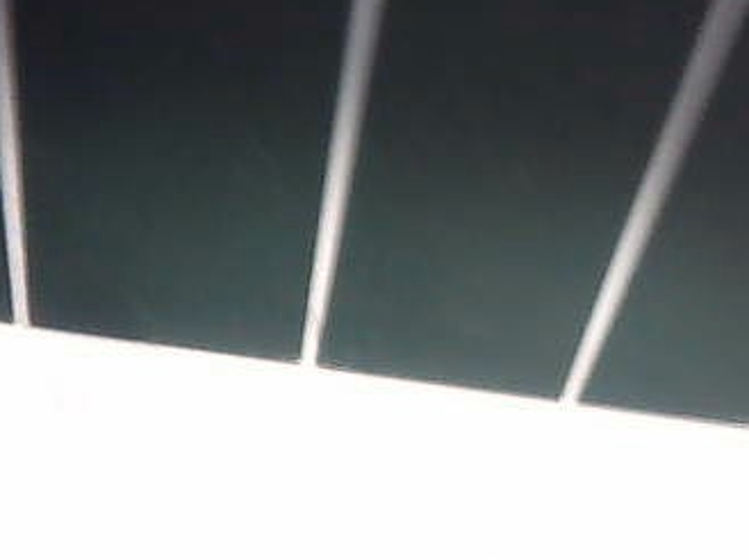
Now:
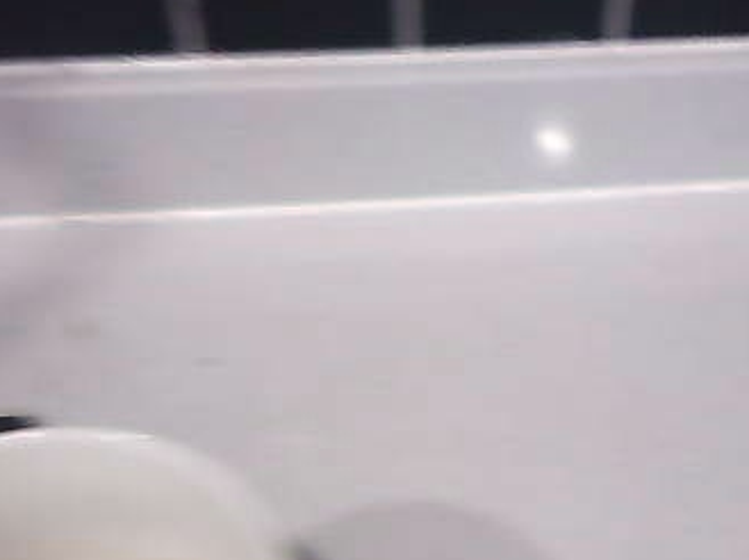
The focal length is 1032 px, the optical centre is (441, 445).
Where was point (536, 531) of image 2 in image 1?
out of view
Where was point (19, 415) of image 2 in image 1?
out of view
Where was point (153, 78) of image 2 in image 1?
[240, 389]
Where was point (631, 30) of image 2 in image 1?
out of view
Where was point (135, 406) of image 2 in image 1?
out of view
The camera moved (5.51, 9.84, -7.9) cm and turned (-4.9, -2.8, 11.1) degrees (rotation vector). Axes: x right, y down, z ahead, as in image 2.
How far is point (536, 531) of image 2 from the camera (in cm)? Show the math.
Same point in image 1: out of view, so can't triangulate
Depth ≈ 30.3 cm
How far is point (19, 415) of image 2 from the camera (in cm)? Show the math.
Same point in image 1: out of view, so can't triangulate
Depth ≈ 32.7 cm
